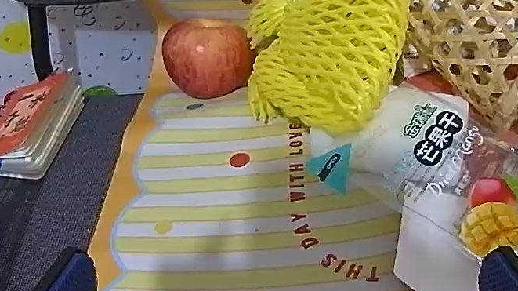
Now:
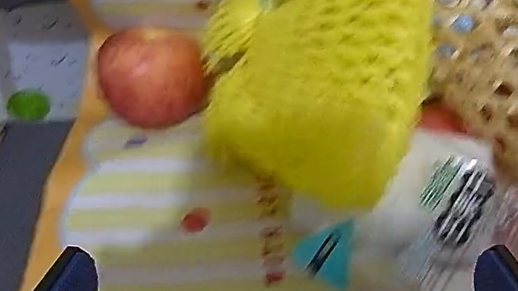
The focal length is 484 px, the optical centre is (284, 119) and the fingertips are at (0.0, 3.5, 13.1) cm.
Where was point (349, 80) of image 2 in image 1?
[345, 45]
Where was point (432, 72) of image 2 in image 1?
[418, 43]
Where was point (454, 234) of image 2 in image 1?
[428, 157]
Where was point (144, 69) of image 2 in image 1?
[200, 50]
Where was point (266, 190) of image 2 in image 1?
[294, 137]
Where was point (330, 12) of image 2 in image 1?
[333, 1]
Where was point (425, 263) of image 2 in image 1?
[404, 178]
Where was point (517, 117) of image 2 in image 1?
[480, 72]
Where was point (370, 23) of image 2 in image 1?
[361, 5]
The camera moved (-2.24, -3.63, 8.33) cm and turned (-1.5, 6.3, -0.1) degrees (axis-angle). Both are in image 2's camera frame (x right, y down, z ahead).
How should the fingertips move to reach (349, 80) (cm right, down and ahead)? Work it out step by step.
Same point in image 1: (345, 45)
Lens distortion: small
Without the rotation = (345, 45) rotated by (1.5, -6.3, 0.1) degrees = (292, 33)
Disparity in x = 292 − 349 = -57 px
Pixels from centre = 292 − 284 = 8 px
Depth = (focal length × move right − pixels from centre × move ahead) / disparity = (484 × (-2.24) − 8 × 8.33) / (-57) = (-1084.16 − 66.64) / (-57) = -1150.8 / (-57) = 20.2 cm
Right of the camera = (x − centre x) × depth / focal length = (349 − 284) × 20.2 / 484 = 2.7 cm
Down from the camera = (y − centre y) × depth / focal length = (80 − 119) × 20.2 / 484 = -1.6 cm
Offset = (right, down, depth) − fingertips = (2.7, -1.6, 20.2) − (0.0, 3.5, 13.1) = (2.7, -5.1, 7.1) cm
Between the fingers? no
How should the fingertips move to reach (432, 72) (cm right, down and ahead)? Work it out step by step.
Same point in image 1: (418, 43)
Lens distortion: small
Without the rotation = (418, 43) rotated by (1.5, -6.3, 0.1) degrees = (363, 32)
Disparity in x = 363 − 432 = -69 px
Pixels from centre = 363 − 284 = 79 px
Depth = (focal length × move right − pixels from centre × move ahead) / disparity = (484 × (-2.24) − 79 × 8.33) / (-69) = (-1084.16 − 658.07) / (-69) = -1742.23 / (-69) = 25.2 cm
Right of the camera ≈ 8.0 cm
Down from the camera ≈ -2.6 cm
Offset = (right, down, depth) − fingertips = (8.0, -2.6, 25.2) − (0.0, 3.5, 13.1) = (8.0, -6.1, 12.1) cm
Between the fingers? no
